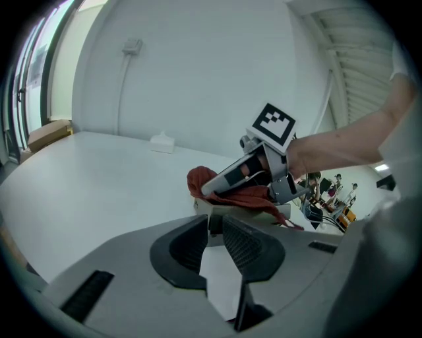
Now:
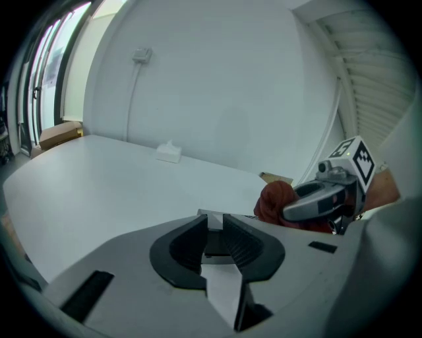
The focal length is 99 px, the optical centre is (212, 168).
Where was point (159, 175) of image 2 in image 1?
[154, 166]
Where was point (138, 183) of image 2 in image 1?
[134, 174]
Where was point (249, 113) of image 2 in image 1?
[241, 102]
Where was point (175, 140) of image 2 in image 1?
[167, 131]
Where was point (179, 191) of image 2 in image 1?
[176, 179]
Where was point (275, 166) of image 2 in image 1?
hidden
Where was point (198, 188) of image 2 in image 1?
hidden
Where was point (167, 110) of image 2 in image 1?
[159, 101]
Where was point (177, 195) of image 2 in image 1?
[174, 183]
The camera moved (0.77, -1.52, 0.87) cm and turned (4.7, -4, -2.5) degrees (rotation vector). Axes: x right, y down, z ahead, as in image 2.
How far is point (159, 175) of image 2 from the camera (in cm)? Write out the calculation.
Match in image 1: (154, 166)
Lens distortion: too large to triangulate
Depth by eye ~ 31.0 cm
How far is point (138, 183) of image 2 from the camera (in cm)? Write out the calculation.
Match in image 1: (134, 174)
Lens distortion: too large to triangulate
Depth by eye ~ 24.4 cm
